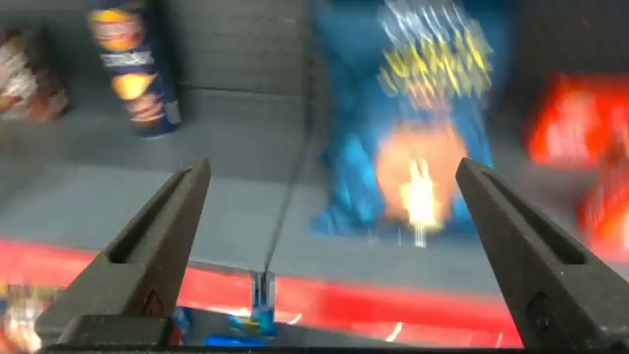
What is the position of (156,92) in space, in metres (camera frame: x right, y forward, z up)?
(-0.236, 0.475, 0.126)

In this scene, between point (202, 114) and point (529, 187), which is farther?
point (202, 114)

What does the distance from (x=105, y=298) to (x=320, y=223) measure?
0.292 meters

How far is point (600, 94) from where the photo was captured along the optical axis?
1.266 ft

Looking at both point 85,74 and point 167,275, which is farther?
point 85,74

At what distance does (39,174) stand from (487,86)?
0.586 meters

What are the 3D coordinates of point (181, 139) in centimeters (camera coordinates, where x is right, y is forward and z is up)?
(-21.0, 50.3, 6.0)

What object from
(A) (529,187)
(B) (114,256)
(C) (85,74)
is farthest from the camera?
(C) (85,74)

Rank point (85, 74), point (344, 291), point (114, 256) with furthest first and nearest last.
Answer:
point (85, 74) → point (344, 291) → point (114, 256)

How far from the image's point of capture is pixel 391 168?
330 millimetres

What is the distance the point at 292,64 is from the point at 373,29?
7.61 inches

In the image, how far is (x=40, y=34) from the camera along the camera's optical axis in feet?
1.679

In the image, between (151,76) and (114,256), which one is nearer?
(114,256)

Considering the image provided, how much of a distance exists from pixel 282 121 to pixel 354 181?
24.8 centimetres

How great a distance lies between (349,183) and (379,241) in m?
0.069

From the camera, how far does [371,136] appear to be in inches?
13.12

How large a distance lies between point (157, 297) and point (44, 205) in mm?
430

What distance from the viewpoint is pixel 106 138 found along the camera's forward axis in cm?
51.4

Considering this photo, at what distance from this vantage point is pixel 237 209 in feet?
1.241

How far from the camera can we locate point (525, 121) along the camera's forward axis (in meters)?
0.481

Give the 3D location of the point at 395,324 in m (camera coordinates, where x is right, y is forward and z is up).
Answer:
(0.077, 0.298, -0.139)

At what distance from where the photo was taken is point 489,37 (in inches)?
12.53

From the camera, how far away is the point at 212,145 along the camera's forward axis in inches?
19.28
